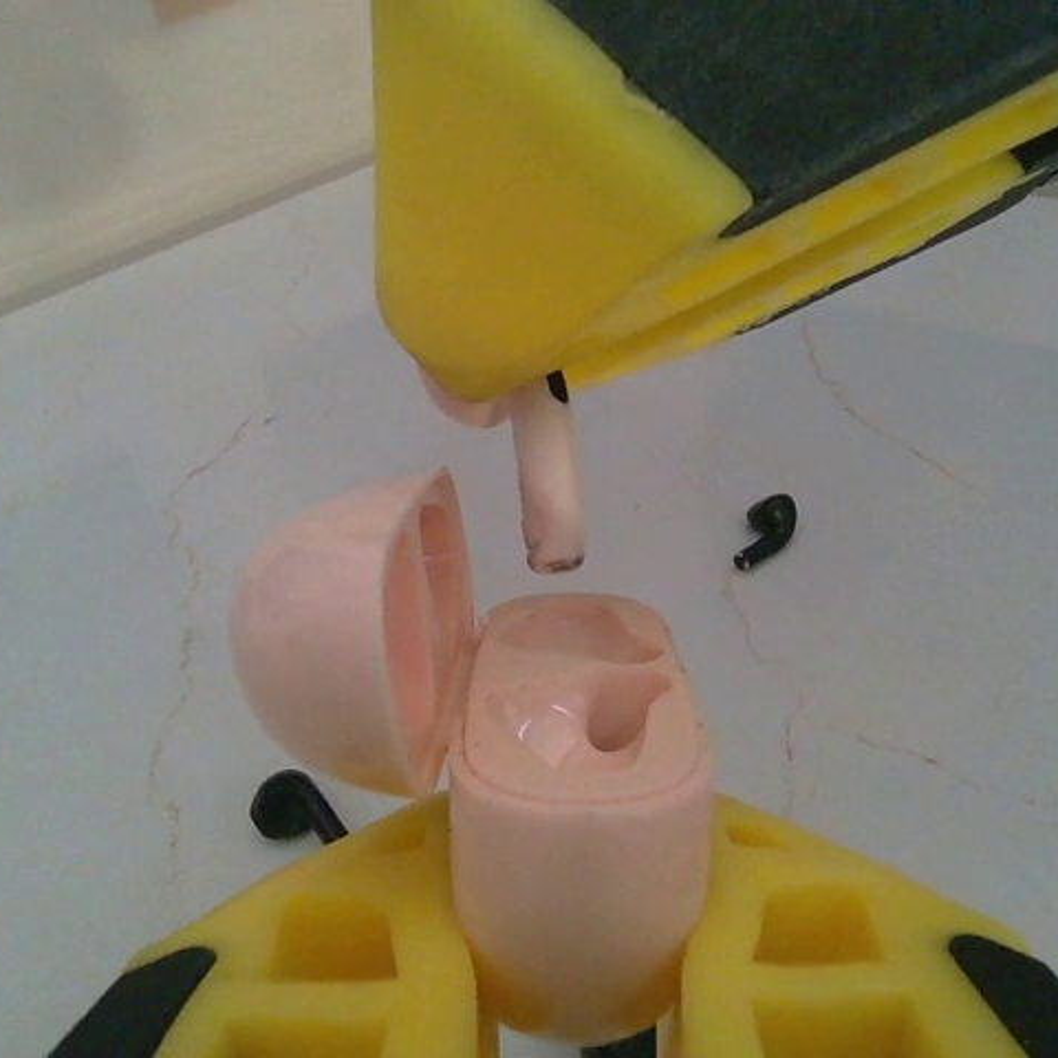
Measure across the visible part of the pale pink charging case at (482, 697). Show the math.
Real size ~ 4.5 cm
Opposite edges: (329, 503), (681, 949)
Size in the image = sqrt((681 - 329)**2 + (949 - 503)**2) = 568 px
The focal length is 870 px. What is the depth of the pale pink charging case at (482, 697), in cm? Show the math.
Distance from the camera = focal length * real size / size in the image = 870 * 4.5 / 568 = 6.9 cm
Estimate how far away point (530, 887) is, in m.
0.060
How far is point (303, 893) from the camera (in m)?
0.069
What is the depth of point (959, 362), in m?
0.369
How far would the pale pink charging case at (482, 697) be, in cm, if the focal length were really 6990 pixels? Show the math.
Distance from the camera = focal length * real size / size in the image = 6990 * 4.5 / 568 = 55.4 cm
